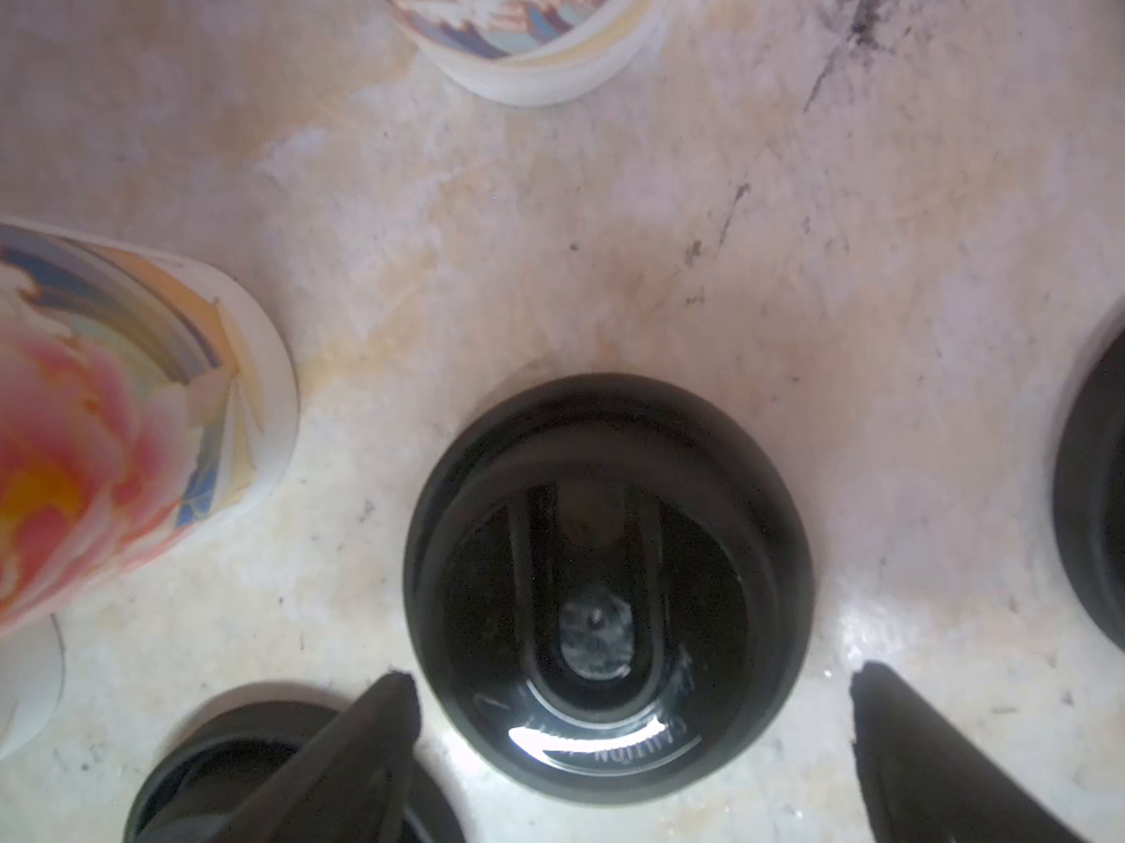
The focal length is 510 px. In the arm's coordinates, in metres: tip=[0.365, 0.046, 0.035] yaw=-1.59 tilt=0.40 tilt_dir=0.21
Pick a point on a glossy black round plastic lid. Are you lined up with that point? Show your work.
Glossy black round plastic lid: pixel (611, 568)
Where the gripper would land: (635, 689)
Offset right in the picture ≈ -0.005 m
Offset up in the picture ≈ 0.022 m
Picture right, in the arm's axes = (cos(yaw), sin(yaw)) = (cos(-1.59), sin(-1.59)) = (-0.019, -1.000)
Picture up, in the arm's axes = (-sin(yaw), cos(yaw)) = (1.000, -0.019)
Move = offset right × picture right + offset up × picture up = -0.005 × (-0.019, -1.000) + 0.022 × (1.000, -0.019) = (0.022, 0.005) m
Goal = tip + move = (0.365, 0.046) + (0.022, 0.005) = (0.387, 0.051) m
Length of the move = √(0.022² + 0.005²) = 0.023 m
Lined up (within 0.02 m)? 0.023 ≥ 0.02, so no
